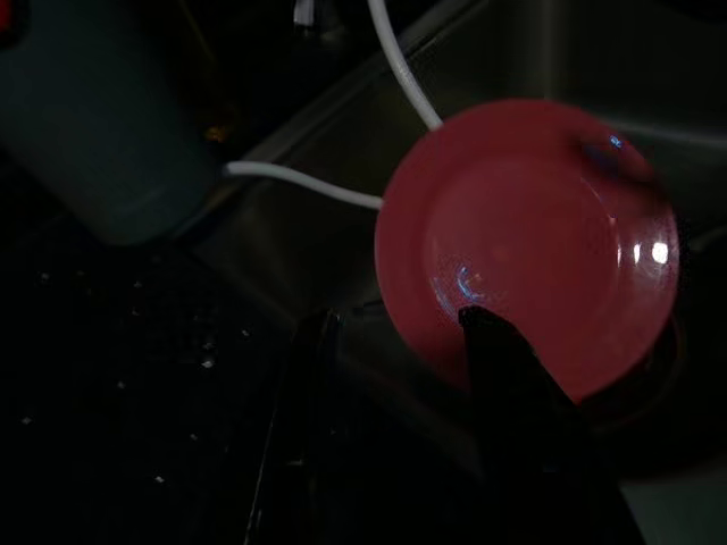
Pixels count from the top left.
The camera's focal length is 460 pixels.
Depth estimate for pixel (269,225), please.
The depth is 0.40 m.

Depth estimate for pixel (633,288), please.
The depth is 0.25 m.

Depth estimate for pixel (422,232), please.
The depth is 0.27 m.

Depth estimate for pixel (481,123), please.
The depth is 0.26 m.

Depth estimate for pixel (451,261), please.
The depth is 0.26 m.

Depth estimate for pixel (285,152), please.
The depth is 0.42 m.

